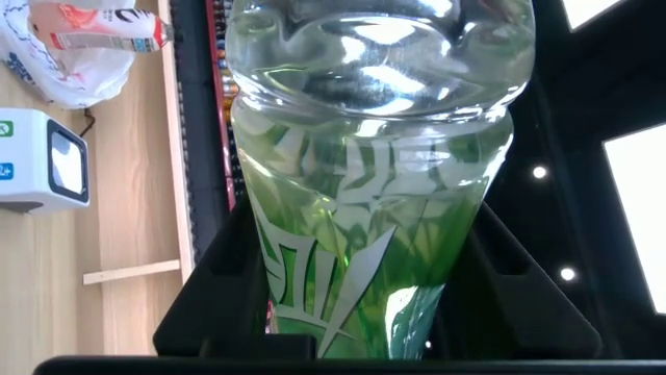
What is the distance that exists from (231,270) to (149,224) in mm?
731

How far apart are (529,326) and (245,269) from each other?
0.064m

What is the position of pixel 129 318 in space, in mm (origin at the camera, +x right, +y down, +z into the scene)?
(-389, 249, 654)

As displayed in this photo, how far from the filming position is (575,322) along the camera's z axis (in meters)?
0.069

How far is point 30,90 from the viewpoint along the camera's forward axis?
1.539 ft

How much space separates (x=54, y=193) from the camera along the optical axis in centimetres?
36.7

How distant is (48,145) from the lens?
36.9 cm

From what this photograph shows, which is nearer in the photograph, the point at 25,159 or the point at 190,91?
the point at 25,159

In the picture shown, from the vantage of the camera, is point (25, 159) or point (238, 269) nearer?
point (238, 269)

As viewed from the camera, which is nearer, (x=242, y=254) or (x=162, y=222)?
(x=242, y=254)

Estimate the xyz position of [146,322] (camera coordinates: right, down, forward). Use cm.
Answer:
(-36.0, 25.9, 66.0)

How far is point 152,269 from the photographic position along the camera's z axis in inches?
24.60

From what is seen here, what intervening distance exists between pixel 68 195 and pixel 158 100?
1.482 ft

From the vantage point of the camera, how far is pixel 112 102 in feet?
2.476

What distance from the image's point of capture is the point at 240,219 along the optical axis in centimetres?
9.8

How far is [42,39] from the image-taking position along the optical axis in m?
0.502

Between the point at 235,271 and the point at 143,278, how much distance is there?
2.313ft

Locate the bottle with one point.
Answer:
(363,178)
